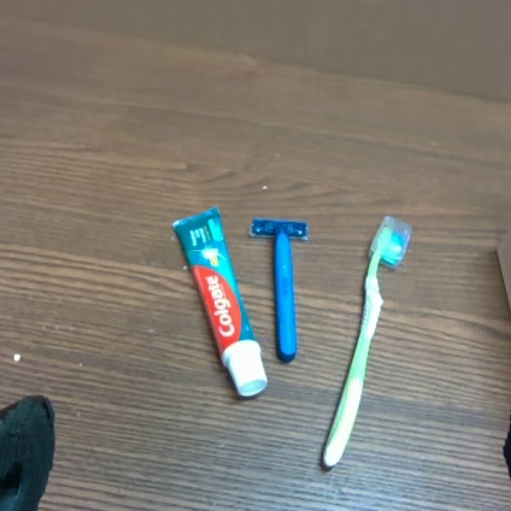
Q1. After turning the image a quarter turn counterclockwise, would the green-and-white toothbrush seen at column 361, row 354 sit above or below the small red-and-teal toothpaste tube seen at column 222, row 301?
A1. above

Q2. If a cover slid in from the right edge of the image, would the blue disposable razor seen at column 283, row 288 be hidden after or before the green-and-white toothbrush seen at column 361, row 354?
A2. after

